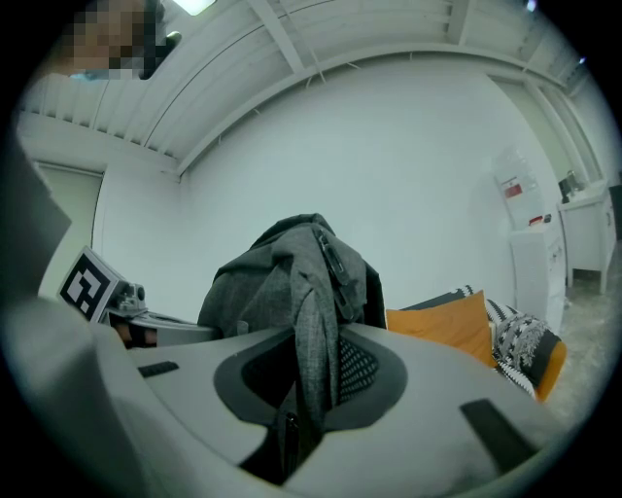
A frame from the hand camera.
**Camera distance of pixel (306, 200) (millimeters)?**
It's 1023 millimeters away.

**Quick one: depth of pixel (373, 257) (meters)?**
Maybe 0.869 meters.

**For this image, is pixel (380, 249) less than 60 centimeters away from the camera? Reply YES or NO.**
NO

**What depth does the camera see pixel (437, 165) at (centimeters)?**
It's about 71.8 centimeters away.

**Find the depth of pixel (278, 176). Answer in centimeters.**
Close to 111.0 centimeters.

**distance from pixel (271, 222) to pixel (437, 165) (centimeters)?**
The distance is about 126.4 centimeters.

